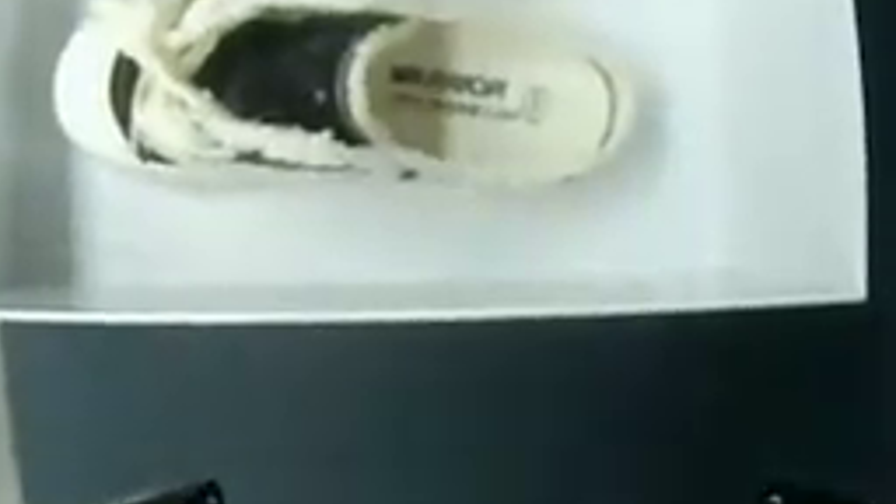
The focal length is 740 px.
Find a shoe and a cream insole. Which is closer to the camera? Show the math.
Shoe: at (208, 71), depth: about 27.9 cm
Cream insole: at (519, 106), depth: about 31.2 cm
Depths: 27.9 < 31.2
Closer to the camera: shoe
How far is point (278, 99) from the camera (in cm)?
27.2
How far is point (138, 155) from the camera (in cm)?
29.1
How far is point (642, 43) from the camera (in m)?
0.34
